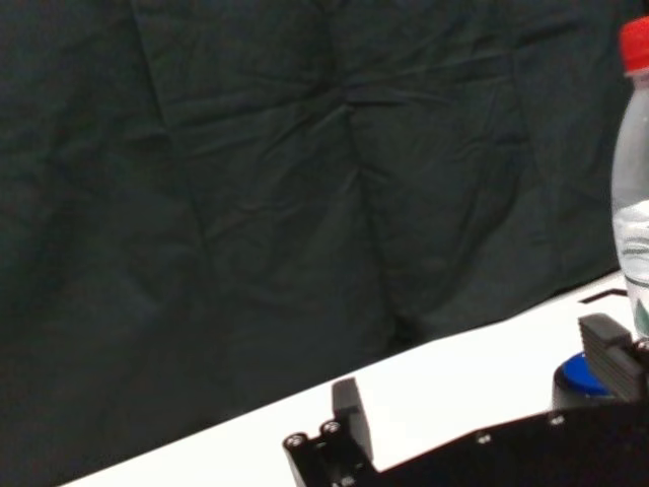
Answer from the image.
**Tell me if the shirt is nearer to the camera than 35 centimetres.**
not in frame

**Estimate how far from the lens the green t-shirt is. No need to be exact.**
not visible

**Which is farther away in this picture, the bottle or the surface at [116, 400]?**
the surface at [116, 400]

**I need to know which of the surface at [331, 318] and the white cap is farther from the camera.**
white cap not found

